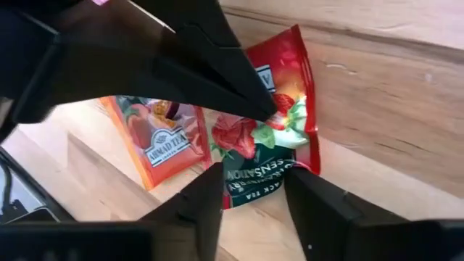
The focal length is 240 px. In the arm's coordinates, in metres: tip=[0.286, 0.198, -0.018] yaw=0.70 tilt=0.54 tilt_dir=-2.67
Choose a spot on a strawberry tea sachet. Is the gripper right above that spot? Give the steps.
Strawberry tea sachet: pixel (272, 134)
Spot straight below the gripper: (259, 171)
Gap right in the image ≈ 0.006 m
Gap up in the image ≈ 0.018 m
Image right, in the arm's axes = (cos(yaw), sin(yaw)) = (cos(0.70), sin(0.70)) = (0.765, 0.644)
Image up, in the arm's axes = (-sin(yaw), cos(yaw)) = (-0.644, 0.765)
Move = gap right × image right + gap up × image up = 0.006 × (0.765, 0.644) + 0.018 × (-0.644, 0.765) = (-0.007, 0.018) m
Target = tip + move = (0.286, 0.198) + (-0.007, 0.018) = (0.279, 0.216) m
Length of the move = √((-0.007)² + 0.018²) = 0.019 m
Lined up (within 0.02 m)? 0.019 < 0.02, so yes
